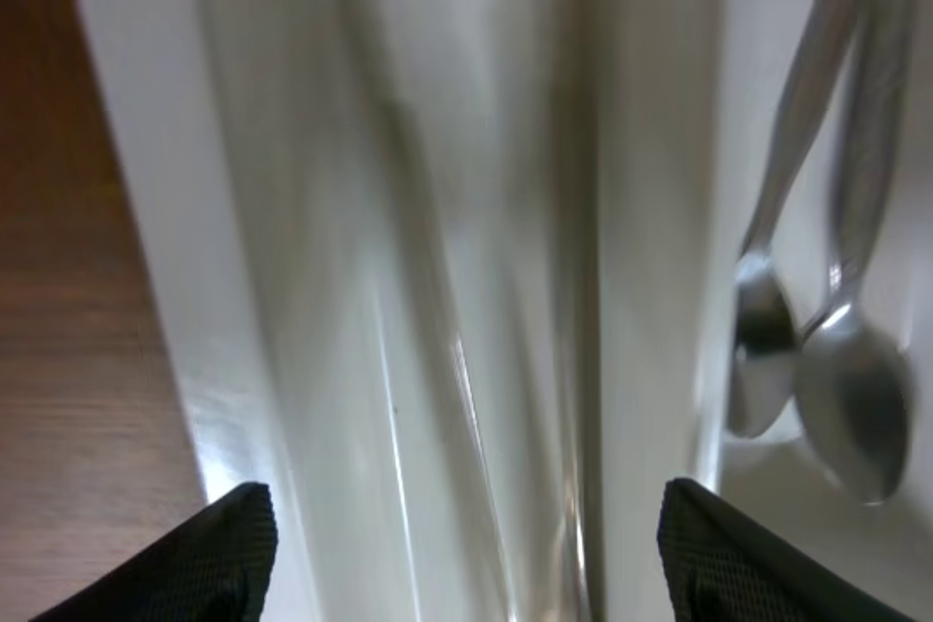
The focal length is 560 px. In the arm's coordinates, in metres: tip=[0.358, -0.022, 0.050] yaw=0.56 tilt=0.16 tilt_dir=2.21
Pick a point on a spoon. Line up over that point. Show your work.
Spoon: at (852, 370)
Spot straight below the gripper: (471, 375)
Offset right in the image ≈ 0.096 m
Offset up in the image ≈ 0.006 m
Image right, in the arm's axes = (cos(yaw), sin(yaw)) = (cos(0.56), sin(0.56)) = (0.847, 0.531)
Image up, in the arm's axes = (-sin(yaw), cos(yaw)) = (-0.531, 0.847)
Move = offset right × image right + offset up × image up = 0.096 × (0.847, 0.531) + 0.006 × (-0.531, 0.847) = (0.078, 0.056) m
Goal = tip + move = (0.358, -0.022) + (0.078, 0.056) = (0.436, 0.034) m
Distance to move = √(0.078² + 0.056²) = 0.096 m
Lined up before the move (within 0.02 m)? 0.096 ≥ 0.02, so no
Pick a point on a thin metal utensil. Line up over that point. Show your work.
Thin metal utensil: at (394, 132)
Spot straight below the gripper: (471, 375)
Offset right in the image ≈ -0.018 m
Offset up in the image ≈ 0.061 m
Image right, in the arm's axes = (cos(yaw), sin(yaw)) = (cos(0.56), sin(0.56)) = (0.847, 0.531)
Image up, in the arm's axes = (-sin(yaw), cos(yaw)) = (-0.531, 0.847)
Move = offset right × image right + offset up × image up = -0.018 × (0.847, 0.531) + 0.061 × (-0.531, 0.847) = (-0.048, 0.042) m
Goal = tip + move = (0.358, -0.022) + (-0.048, 0.042) = (0.310, 0.020) m
Distance to move = √((-0.048)² + 0.042²) = 0.064 m
Lined up before the move (within 0.02 m)? 0.064 ≥ 0.02, so no
